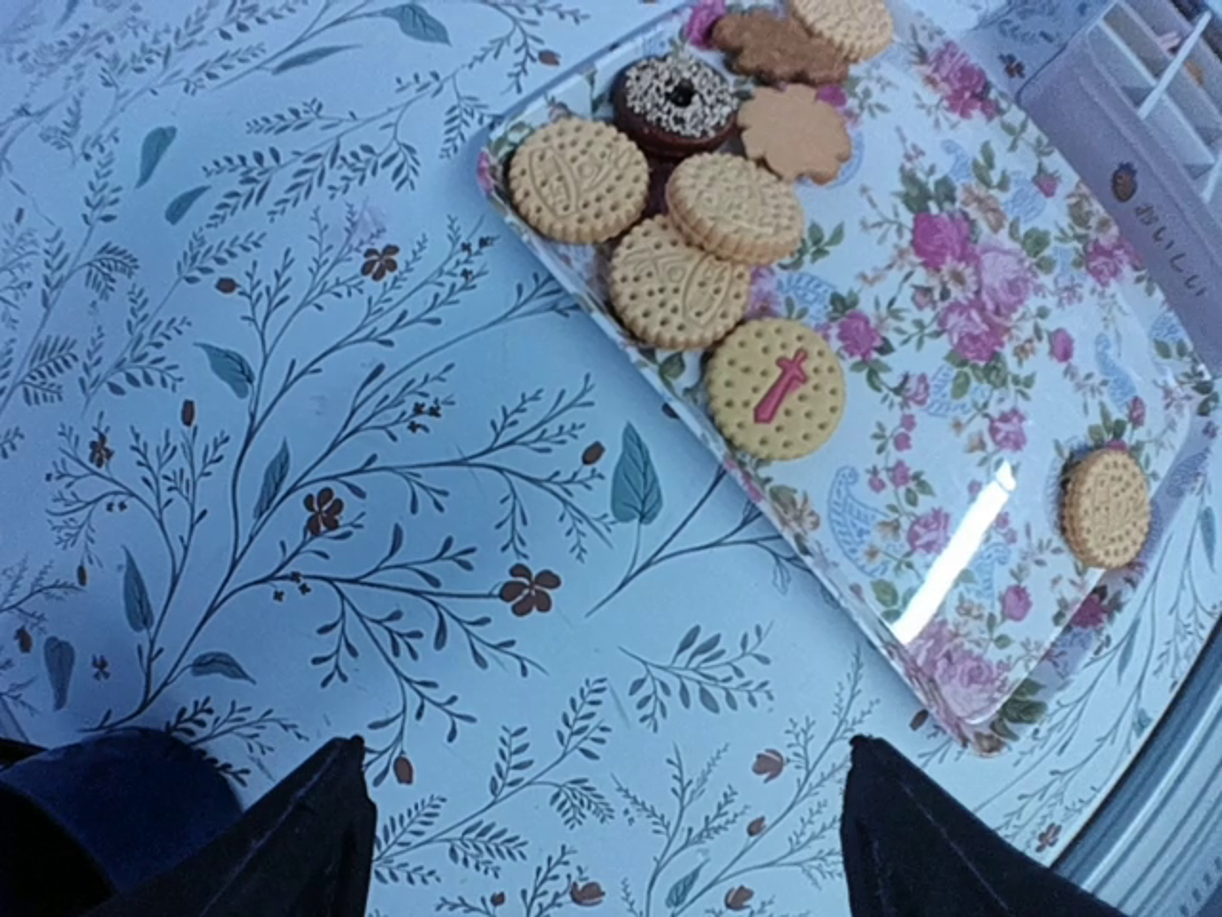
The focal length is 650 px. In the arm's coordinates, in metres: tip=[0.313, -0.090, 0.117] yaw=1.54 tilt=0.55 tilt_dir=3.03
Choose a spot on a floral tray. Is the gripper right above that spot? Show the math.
Floral tray: pixel (1003, 335)
Going straight down, the gripper lands at: (591, 642)
Error right in the picture: about 0.162 m
Error up in the picture: about 0.108 m
Picture right, in the arm's axes = (cos(yaw), sin(yaw)) = (cos(1.54), sin(1.54)) = (0.031, 1.000)
Picture up, in the arm's axes = (-sin(yaw), cos(yaw)) = (-1.000, 0.031)
Move = error right * picture right + error up * picture up = 0.162 * (0.031, 1.000) + 0.108 * (-1.000, 0.031) = (-0.103, 0.165) m
Target = tip + move = (0.313, -0.090) + (-0.103, 0.165) = (0.210, 0.075) m
Distance to move = sqrt((-0.103)^2 + 0.165^2) = 0.195 m
Lined up (within 0.02 m)? 0.195 >= 0.02, so no
